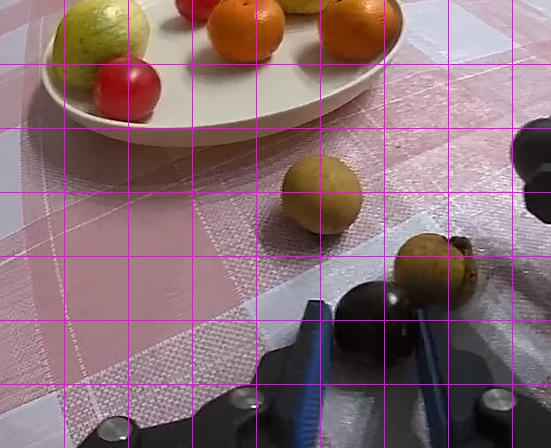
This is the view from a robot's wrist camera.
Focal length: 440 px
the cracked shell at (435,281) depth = 12.0 cm.
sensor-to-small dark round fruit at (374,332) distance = 11.4 cm.
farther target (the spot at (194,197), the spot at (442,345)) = The spot at (194,197).
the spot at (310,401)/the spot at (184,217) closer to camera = The spot at (310,401).
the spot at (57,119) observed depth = 20.9 cm.
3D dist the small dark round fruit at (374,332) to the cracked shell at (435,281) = 2.4 cm.
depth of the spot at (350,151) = 18.1 cm.
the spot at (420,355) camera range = 10.3 cm.
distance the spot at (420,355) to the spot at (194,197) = 10.6 cm.
